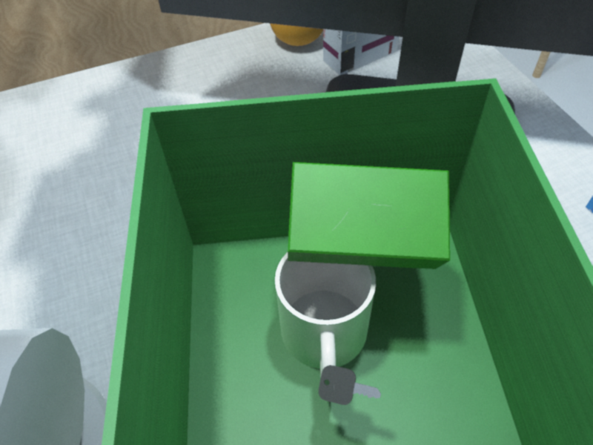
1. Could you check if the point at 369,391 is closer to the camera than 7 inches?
No.
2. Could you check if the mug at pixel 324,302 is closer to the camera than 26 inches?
Yes.
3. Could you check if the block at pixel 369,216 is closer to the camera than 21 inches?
Yes.
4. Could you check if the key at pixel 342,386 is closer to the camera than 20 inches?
Yes.
